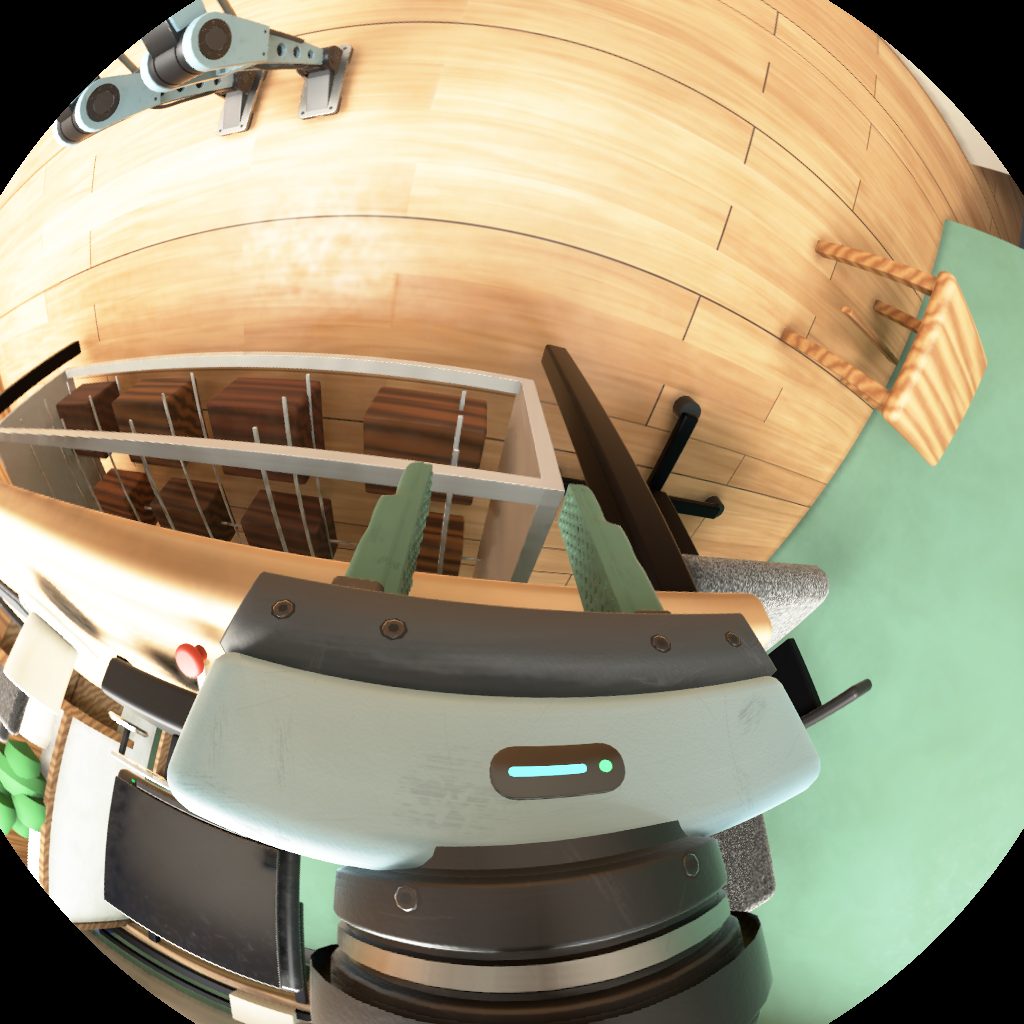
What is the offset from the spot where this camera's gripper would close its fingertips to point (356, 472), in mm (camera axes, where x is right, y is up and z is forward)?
(-175, 38, 241)

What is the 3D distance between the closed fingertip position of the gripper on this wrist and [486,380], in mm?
573

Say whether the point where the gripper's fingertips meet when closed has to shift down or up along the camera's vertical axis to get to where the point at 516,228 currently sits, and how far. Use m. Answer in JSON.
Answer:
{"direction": "up", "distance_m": 0.580}

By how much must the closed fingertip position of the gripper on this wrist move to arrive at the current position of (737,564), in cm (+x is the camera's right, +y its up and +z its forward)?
(38.7, -9.6, 37.5)

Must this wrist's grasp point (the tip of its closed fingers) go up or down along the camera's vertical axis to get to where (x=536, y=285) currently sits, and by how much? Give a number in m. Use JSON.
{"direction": "up", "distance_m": 0.485}

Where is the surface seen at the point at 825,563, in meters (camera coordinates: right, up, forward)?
(1.289, -0.212, 1.089)

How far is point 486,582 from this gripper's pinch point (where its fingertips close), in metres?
0.069

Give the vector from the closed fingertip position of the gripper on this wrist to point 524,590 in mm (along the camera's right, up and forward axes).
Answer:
(13, -52, 49)

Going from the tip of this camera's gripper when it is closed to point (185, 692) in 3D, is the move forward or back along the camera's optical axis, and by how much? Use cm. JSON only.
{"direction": "forward", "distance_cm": 3.2}

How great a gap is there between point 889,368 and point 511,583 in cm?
161.8

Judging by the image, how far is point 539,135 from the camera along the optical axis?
17.48 inches

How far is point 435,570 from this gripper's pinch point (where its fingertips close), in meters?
0.738

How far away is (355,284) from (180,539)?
72.3cm

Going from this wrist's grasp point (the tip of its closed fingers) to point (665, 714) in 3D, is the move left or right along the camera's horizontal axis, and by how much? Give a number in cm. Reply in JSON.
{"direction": "right", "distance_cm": 3.1}

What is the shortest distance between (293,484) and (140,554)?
0.974m

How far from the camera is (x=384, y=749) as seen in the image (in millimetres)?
38

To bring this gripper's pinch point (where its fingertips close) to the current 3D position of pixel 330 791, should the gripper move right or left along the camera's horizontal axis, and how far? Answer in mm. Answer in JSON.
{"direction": "left", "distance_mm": 16}

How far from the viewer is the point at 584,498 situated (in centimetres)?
14.1

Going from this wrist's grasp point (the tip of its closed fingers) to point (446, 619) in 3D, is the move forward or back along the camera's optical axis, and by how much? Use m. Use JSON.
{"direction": "back", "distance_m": 0.091}

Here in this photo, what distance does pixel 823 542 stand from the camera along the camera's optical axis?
1114 mm
